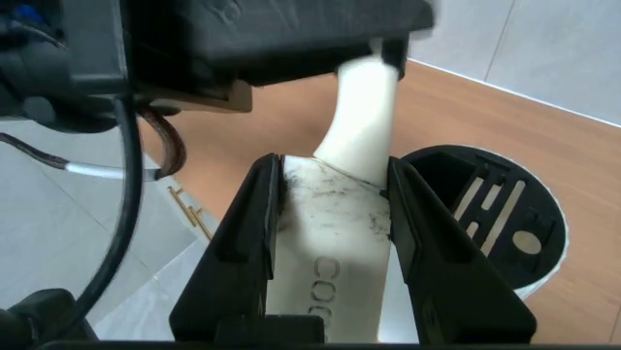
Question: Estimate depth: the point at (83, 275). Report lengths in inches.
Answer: 41.7 inches

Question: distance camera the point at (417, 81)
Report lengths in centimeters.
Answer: 76.8 centimeters

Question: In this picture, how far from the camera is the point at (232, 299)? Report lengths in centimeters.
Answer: 7.1 centimeters

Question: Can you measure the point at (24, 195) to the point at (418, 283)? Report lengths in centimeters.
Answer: 109.0 centimeters

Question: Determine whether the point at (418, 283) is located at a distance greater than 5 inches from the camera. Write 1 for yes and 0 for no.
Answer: 0

